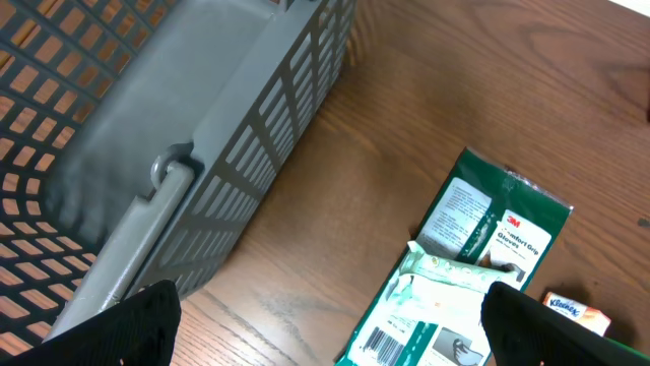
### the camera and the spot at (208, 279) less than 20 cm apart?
Nope.

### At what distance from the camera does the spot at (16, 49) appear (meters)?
~0.291 m.

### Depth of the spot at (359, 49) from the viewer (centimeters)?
~44.2 cm.

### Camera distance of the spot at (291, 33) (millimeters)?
~146 mm.

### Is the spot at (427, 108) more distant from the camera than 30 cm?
Yep.

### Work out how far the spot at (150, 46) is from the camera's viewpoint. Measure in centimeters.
~40.6 cm.

